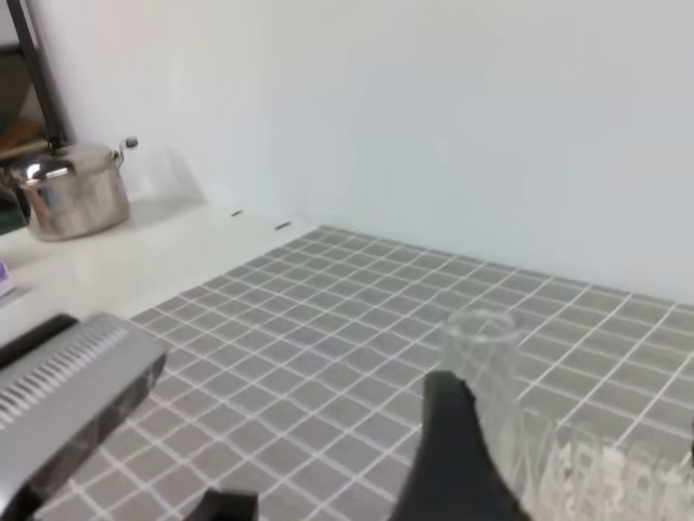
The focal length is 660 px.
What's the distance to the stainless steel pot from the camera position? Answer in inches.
~46.7 in
